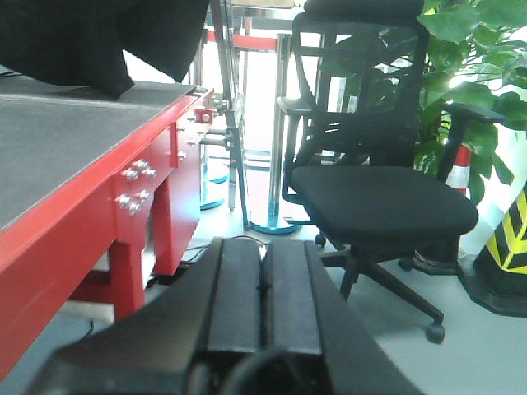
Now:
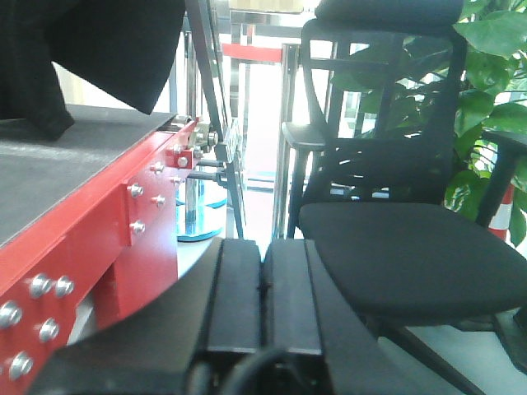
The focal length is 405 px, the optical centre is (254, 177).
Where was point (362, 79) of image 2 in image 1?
[346, 65]
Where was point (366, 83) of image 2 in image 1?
[349, 68]
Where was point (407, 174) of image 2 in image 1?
[381, 141]
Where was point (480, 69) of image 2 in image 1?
[440, 53]
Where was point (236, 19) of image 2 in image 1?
[237, 13]
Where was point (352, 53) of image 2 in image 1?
[337, 42]
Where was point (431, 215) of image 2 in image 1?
[400, 173]
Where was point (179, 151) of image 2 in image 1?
[204, 109]
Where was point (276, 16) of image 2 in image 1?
[271, 10]
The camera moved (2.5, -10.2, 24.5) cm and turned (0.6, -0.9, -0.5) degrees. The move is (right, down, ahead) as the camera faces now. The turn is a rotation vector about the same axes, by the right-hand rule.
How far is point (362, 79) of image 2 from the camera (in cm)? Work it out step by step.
In image 1: (346, 65)
Lens distortion: small
Without the rotation = (346, 65) rotated by (-0.6, 0.9, 0.5) degrees = (353, 70)
Shift in x = 353 − 362 = -9 px, too small to triangulate
Depth ≈ 121.6 cm
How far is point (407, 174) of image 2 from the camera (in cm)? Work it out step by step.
In image 1: (381, 141)
Lens distortion: small
Without the rotation = (381, 141) rotated by (-0.6, 0.9, 0.5) degrees = (388, 146)
Shift in y = 146 − 174 = -28 px
Pixels from centre = 146 − 177 = -31 px
Depth = (focal length × move down − pixels from centre × move ahead) ÷ shift = (405 × (-10.2) − (-31) × 24.5) ÷ (-28) = (-4131 − (-759.5)) ÷ (-28) = -3371.5 ÷ (-28) = 120.4 cm
